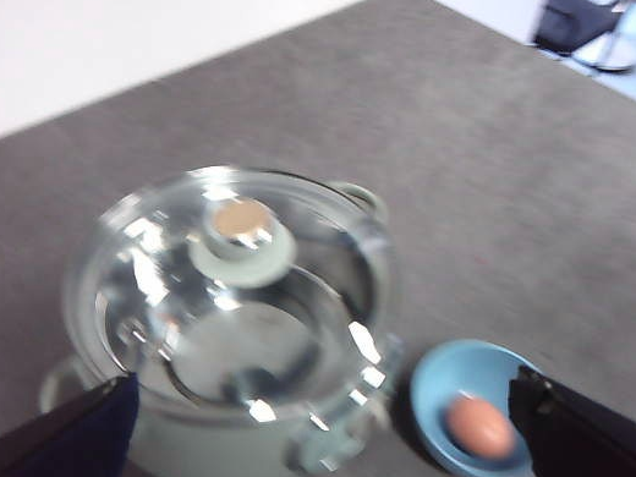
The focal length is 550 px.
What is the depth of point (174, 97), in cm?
77.4
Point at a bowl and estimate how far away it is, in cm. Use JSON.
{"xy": [466, 366], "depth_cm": 49.1}
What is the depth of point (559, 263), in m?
0.625
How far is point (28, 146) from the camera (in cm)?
69.3
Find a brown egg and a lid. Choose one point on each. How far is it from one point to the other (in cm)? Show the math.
Brown egg: at (480, 427), depth ~ 45.6 cm
Lid: at (242, 341), depth ~ 49.9 cm
Offset across the image ~ 21.1 cm
Depth offset = 49.9 - 45.6 = 4.3 cm
Distance = sqrt(offset across the image**2 + depth offset**2) = sqrt(21.1**2 + 4.3**2) = 21.5 cm
